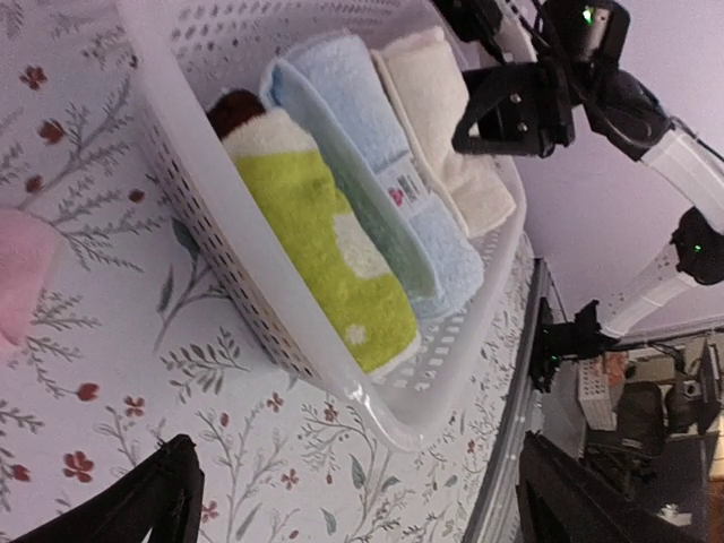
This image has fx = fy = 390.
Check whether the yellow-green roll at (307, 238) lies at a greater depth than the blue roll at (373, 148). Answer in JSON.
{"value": false}
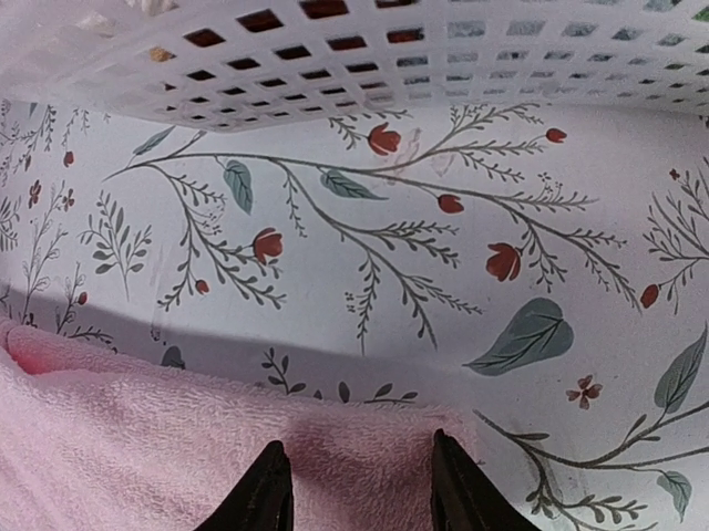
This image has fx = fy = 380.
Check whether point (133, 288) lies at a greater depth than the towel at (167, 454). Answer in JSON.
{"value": true}
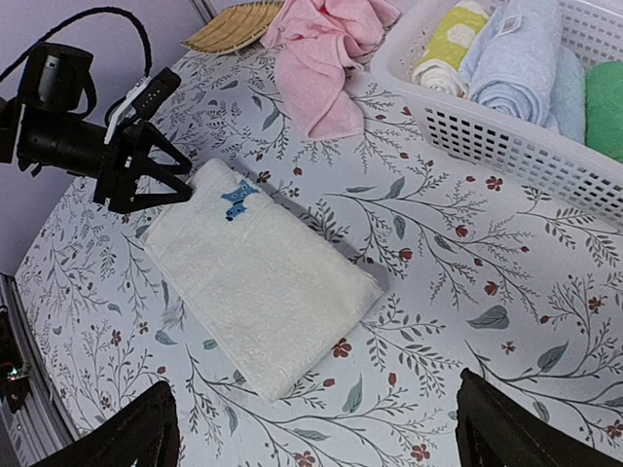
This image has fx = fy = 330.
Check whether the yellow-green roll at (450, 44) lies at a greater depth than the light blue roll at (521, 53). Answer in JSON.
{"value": true}
